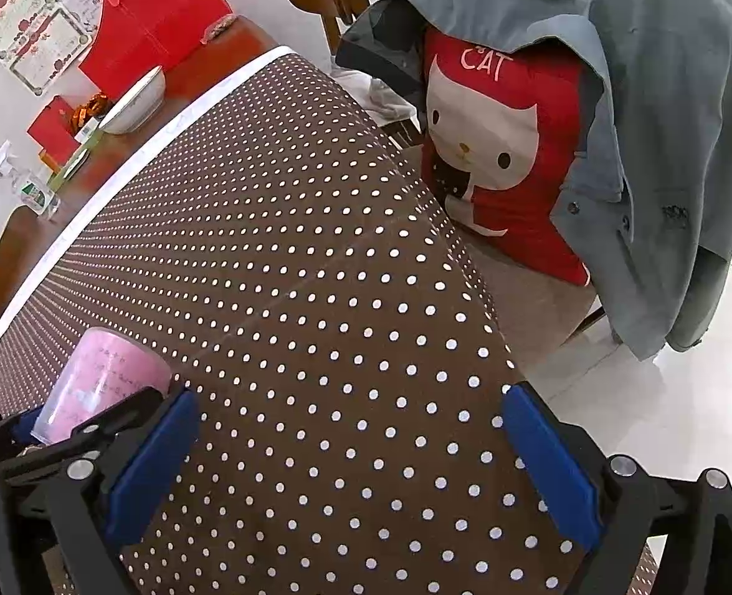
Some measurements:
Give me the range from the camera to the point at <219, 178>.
Approximately 283 mm.
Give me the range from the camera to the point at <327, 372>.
Approximately 156 mm.
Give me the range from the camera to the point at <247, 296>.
Approximately 199 mm.
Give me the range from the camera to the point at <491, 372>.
Approximately 127 mm.
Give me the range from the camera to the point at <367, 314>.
Approximately 160 mm.
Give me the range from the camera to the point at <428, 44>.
Approximately 445 mm.
